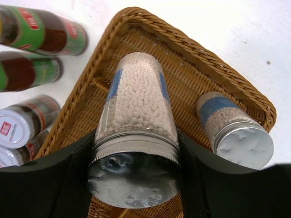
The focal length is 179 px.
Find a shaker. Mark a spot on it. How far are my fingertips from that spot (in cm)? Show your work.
Where the fingertips would meet: at (137, 131), depth ~ 14.9 cm
Shaker: at (136, 95), depth ~ 12.3 cm
Forward = object depth - fingertip depth = 12.3 - 14.9 = -2.6 cm
Right of the fingertips ~ 0.0 cm
Down from the fingertips ~ -2.7 cm
Total distance = sqrt(forward**2 + right**2 + down**2) = sqrt((-2.6)**2 + 0.0**2 + (-2.7)**2) = 3.7 cm
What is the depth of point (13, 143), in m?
0.260
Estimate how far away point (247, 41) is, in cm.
29.7
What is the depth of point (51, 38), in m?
0.198
